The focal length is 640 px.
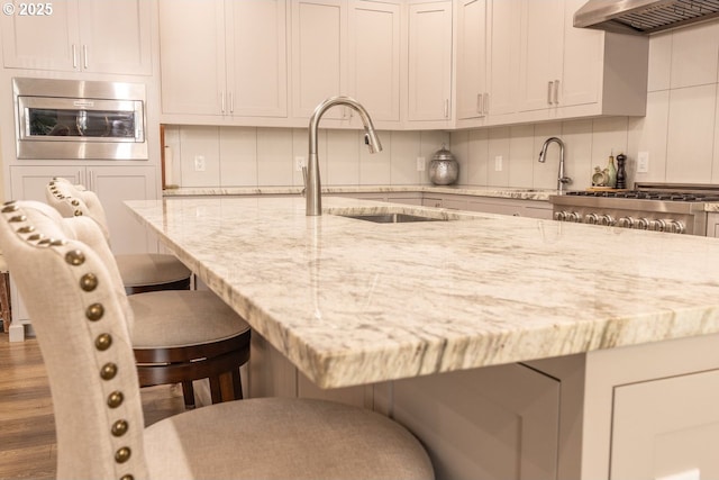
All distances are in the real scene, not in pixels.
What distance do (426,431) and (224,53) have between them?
402cm

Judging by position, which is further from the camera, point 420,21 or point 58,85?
point 420,21

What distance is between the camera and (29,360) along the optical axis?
344 cm

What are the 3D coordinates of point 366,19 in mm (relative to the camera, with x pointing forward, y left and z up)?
(4883, -56, 1678)

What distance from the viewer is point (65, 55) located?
3.90 m

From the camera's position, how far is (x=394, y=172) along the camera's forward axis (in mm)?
5508

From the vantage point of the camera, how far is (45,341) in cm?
69

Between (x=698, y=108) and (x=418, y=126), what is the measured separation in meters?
2.14

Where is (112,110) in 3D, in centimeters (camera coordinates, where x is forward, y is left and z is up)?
(402, 155, 81)

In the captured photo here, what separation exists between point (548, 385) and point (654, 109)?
3463 millimetres

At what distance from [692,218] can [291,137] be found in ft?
10.4

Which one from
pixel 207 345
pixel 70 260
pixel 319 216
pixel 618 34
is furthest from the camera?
pixel 618 34

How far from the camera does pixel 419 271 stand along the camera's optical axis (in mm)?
935

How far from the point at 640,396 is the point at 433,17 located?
15.2ft

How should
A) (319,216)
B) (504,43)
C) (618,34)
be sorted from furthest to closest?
(504,43)
(618,34)
(319,216)

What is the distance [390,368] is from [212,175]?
4570mm

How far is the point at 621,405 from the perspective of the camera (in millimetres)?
698

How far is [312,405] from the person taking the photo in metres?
1.05

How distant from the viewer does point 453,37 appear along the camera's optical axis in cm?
493

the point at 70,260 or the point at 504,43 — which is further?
the point at 504,43

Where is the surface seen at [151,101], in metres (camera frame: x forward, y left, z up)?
(4.09, 1.33, 0.88)

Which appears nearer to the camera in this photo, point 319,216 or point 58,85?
point 319,216

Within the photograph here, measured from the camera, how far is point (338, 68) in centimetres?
483
